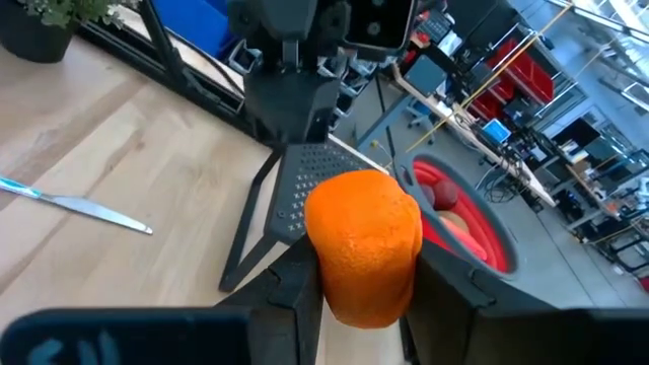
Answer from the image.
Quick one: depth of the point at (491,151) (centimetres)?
Roughly 235.3 centimetres
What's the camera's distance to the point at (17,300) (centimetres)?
Roughly 27.1 centimetres
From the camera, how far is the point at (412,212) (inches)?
Roughly 3.3 inches
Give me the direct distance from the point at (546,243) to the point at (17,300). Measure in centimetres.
Roughly 537.1 centimetres
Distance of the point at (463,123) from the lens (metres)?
Roughly 2.372 metres
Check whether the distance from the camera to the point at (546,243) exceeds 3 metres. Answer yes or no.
Yes
